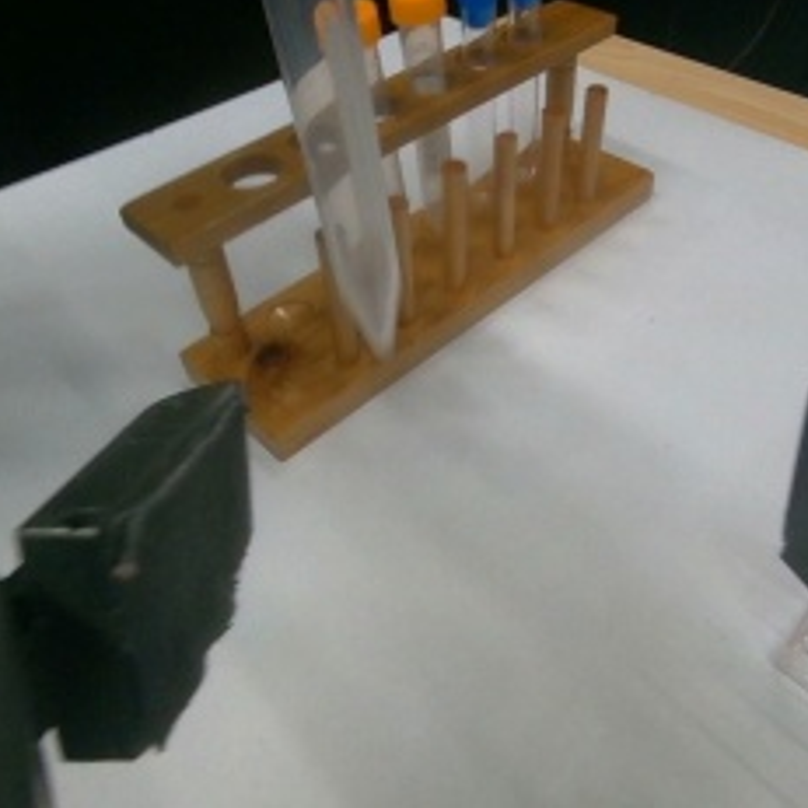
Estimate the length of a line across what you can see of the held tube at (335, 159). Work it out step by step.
Real size ≈ 1.5 cm
Edge pixels: (307, 167), (378, 149)
Size in the image = √((378 - 307)² + (167 - 149)²) = 73 px
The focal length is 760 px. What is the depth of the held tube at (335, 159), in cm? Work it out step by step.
Distance = focal length · real size / size in the image = 760 · 1.5 / 73 = 15.6 cm
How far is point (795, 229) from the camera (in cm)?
36.9
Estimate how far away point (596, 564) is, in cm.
24.9
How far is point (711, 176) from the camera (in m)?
0.406
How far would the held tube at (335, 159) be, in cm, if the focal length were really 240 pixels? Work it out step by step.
Distance = focal length · real size / size in the image = 240 · 1.5 / 73 = 4.9 cm
